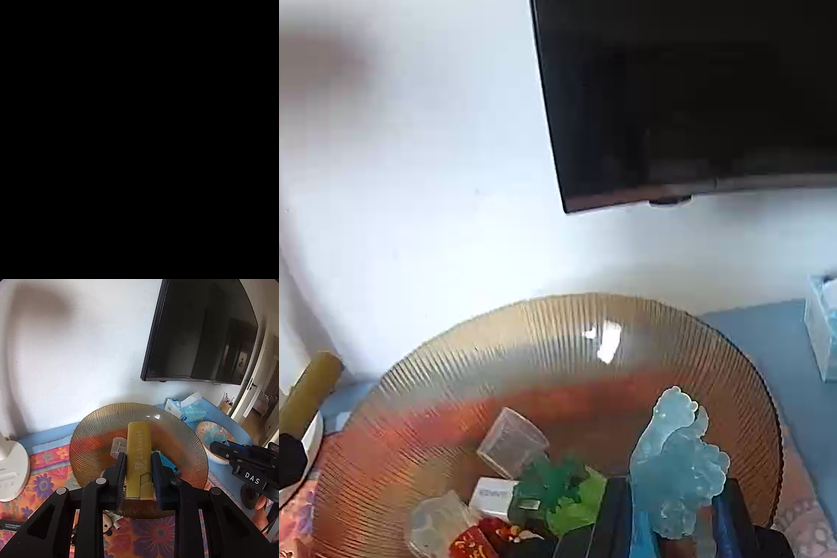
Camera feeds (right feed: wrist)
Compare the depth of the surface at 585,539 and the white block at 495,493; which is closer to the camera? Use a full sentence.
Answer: Between the surface at 585,539 and the white block at 495,493, the one closer to the camera is the surface at 585,539.
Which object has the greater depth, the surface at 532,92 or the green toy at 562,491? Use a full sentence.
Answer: Of the surface at 532,92 and the green toy at 562,491, the more distant from the viewpoint is the surface at 532,92.
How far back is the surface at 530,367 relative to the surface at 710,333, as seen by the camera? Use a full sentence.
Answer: Seen from the camera, the surface at 530,367 lies further off than the surface at 710,333 by about 7.6 cm.
